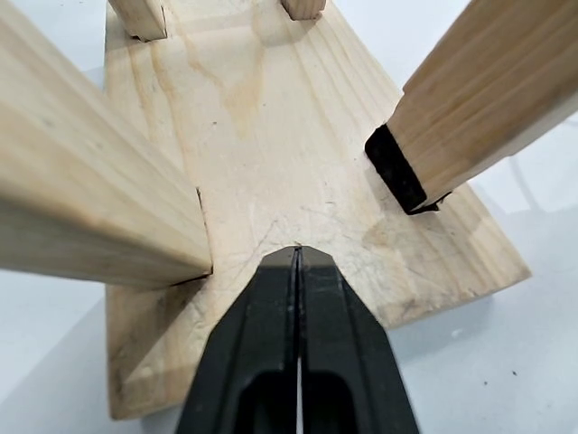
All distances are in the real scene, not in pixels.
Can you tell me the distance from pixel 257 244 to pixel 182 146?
0.201 feet

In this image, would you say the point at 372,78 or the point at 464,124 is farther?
the point at 372,78

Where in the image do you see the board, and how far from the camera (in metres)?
(270,117), 0.135 metres

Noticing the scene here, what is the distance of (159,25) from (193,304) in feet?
0.540

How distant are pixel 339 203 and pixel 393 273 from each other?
0.035m

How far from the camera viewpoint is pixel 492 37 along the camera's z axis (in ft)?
0.242

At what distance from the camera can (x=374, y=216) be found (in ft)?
0.365

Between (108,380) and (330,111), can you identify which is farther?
(330,111)

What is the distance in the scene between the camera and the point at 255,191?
0.116 m

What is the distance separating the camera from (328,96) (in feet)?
0.469

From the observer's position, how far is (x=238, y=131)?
13.1 centimetres

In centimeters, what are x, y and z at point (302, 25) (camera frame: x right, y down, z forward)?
(0.5, -13.2, 17.2)

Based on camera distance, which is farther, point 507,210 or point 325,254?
point 507,210

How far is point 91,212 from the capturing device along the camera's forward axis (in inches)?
1.98

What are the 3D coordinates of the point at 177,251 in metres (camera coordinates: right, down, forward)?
(-0.032, 0.004, 0.075)

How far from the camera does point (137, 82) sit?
5.69 inches

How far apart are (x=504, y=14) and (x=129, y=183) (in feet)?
0.341

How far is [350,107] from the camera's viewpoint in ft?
0.458
